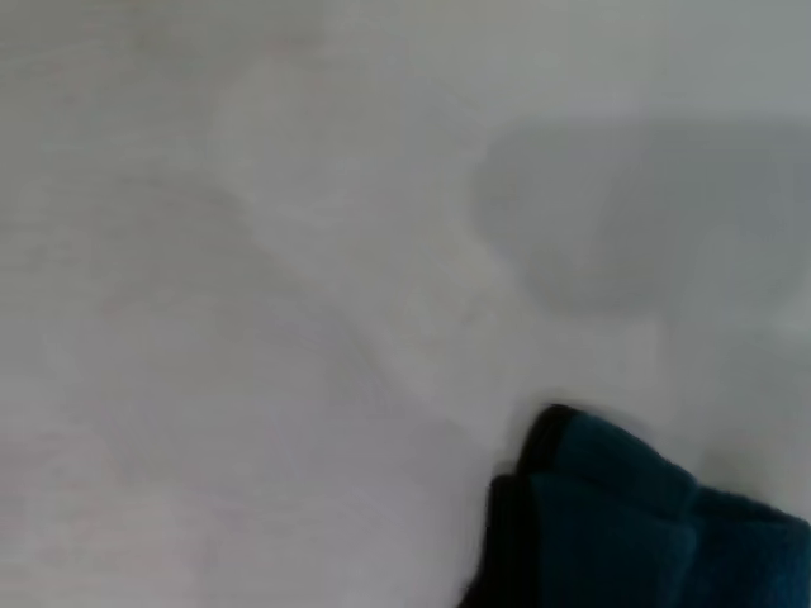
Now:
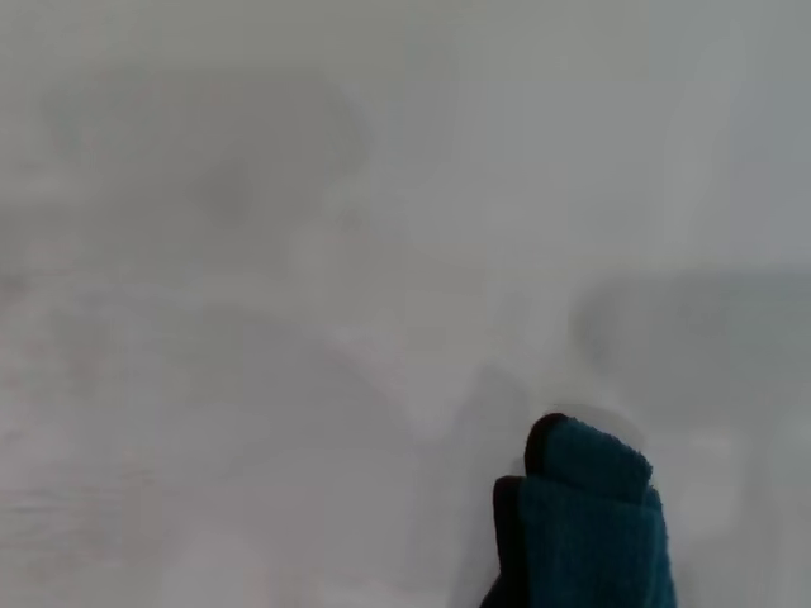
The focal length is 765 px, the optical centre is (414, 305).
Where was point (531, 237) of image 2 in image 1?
[505, 92]
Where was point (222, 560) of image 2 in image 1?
[136, 489]
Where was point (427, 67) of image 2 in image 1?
out of view
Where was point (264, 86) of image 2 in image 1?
out of view
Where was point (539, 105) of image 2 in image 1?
out of view
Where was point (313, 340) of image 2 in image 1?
[238, 220]
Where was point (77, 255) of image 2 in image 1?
out of view
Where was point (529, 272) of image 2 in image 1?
[501, 136]
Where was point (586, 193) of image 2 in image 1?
[570, 37]
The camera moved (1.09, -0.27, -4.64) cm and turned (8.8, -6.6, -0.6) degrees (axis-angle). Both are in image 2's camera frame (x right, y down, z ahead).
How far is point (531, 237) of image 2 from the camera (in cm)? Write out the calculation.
Match in image 1: (505, 92)
Lens distortion: small
Without the rotation = (505, 92) rotated by (-8.8, 6.6, 0.6) degrees = (594, 213)
Shift in x = 594 - 531 = 63 px
Pixels from centre = 594 - 414 = 180 px
Depth = (focal length * move right - pixels from centre * move ahead) / shift = (765 * 1.09 - 180 * (-4.64)) / 63 = (833.85 - (-835.2)) / 63 = 1669.05 / 63 = 26.5 cm
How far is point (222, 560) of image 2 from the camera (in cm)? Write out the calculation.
Match in image 1: (136, 489)
Lens distortion: small
Without the rotation = (136, 489) rotated by (-8.8, 6.6, 0.6) degrees = (219, 608)
Shift in y = 608 - 560 = 48 px
Pixels from centre = 608 - 305 = 303 px
Depth = (focal length * move down - pixels from centre * move ahead) / shift = (765 * (-0.27) - 303 * (-4.64)) / 48 = (-206.55 - (-1405.92)) / 48 = 1199.37 / 48 = 25.0 cm
